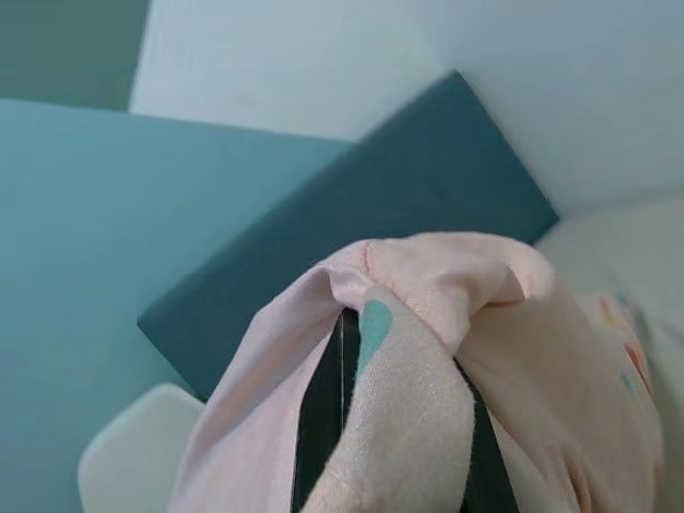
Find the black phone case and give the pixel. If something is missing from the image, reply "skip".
skip
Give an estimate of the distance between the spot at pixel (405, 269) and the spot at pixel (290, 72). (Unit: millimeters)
Roughly 918 mm
